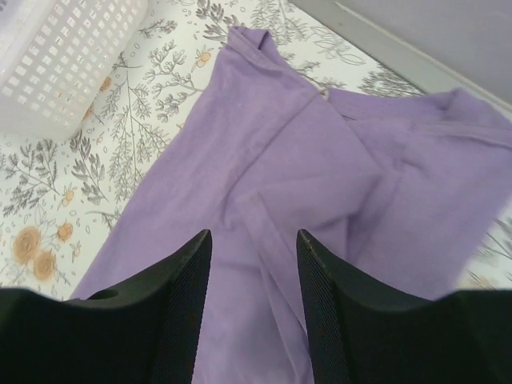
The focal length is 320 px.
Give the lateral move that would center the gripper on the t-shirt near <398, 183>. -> 9.5 cm right
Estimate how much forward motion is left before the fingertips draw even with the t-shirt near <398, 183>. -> Approx. 5.8 cm
